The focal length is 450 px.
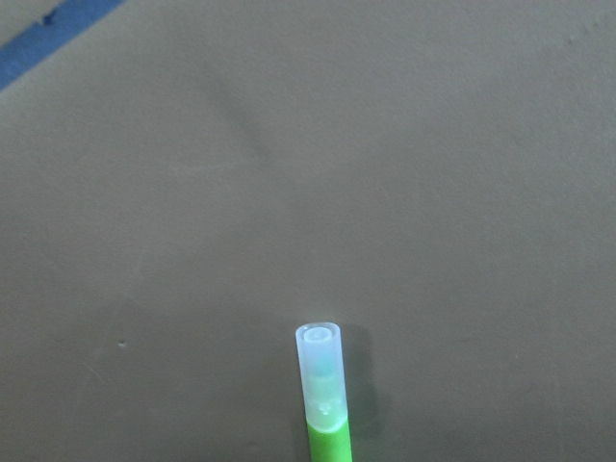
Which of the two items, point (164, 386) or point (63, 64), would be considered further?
point (164, 386)

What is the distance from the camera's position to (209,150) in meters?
0.143

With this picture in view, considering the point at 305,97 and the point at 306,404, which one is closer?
the point at 305,97

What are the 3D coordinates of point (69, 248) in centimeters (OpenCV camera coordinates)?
(-8.2, 0.5, 15.3)

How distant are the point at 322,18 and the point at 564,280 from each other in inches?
4.57

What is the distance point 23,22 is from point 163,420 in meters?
0.144

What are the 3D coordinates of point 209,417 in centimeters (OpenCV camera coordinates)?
(-3.8, 7.0, 17.1)

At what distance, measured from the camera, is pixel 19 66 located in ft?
0.450

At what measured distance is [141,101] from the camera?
0.139 metres

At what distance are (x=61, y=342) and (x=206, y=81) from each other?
108 mm

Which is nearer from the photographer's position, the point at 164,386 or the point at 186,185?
the point at 186,185

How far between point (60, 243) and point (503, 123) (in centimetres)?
15.0

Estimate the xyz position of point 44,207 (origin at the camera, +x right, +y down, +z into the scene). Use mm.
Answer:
(-88, -9, 149)

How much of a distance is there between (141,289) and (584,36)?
0.530ft

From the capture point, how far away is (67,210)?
149 millimetres

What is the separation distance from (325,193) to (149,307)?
0.244 feet

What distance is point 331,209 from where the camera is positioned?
0.147 meters

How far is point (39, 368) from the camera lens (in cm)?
16.7

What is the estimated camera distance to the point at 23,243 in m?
0.153

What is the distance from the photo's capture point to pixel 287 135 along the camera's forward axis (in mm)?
141

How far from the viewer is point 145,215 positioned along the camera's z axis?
149mm
